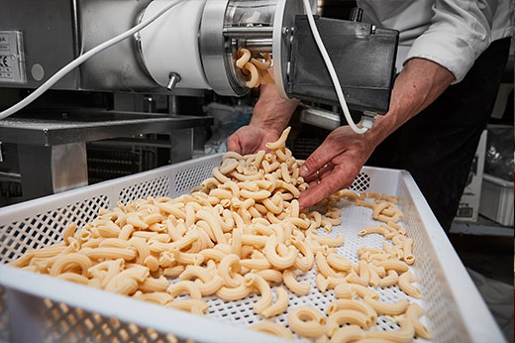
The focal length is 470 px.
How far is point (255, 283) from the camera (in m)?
0.61
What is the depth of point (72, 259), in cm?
59.8
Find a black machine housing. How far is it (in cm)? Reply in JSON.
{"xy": [349, 61], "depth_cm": 66.7}
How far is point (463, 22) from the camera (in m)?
0.89
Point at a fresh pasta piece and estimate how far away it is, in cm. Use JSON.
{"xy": [387, 306], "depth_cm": 59.7}
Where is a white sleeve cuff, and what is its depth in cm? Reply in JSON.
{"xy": [446, 52], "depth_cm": 87.2}
